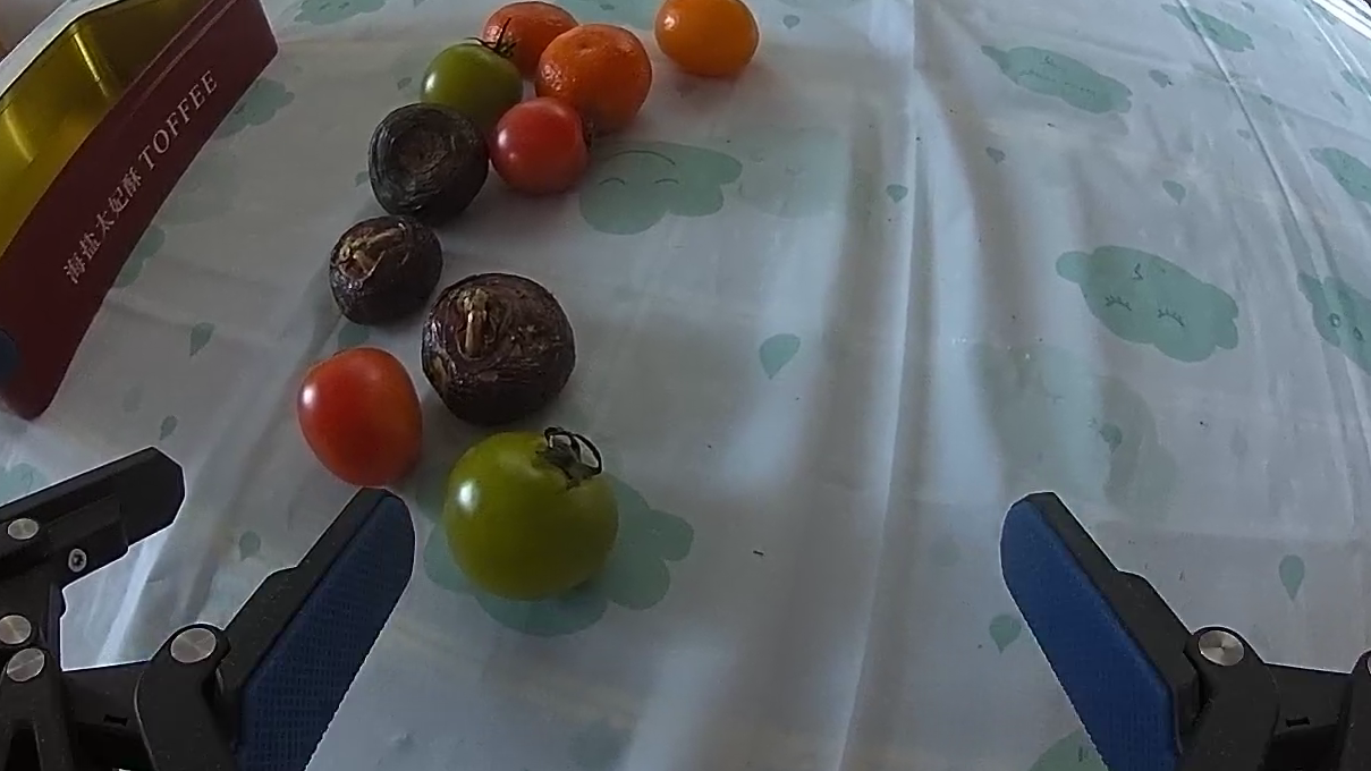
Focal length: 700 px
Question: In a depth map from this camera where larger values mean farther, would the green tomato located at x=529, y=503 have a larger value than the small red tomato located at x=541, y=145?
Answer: No.

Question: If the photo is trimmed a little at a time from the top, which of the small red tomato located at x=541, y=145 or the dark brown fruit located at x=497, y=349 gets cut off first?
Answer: The small red tomato.

